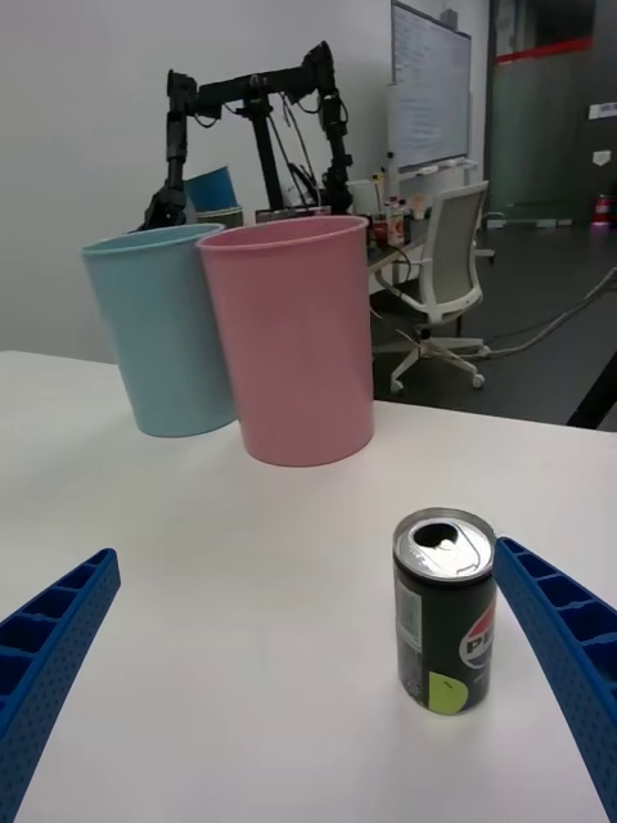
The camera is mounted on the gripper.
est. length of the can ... 11.3cm
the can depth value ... 23.6cm
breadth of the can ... 5.0cm
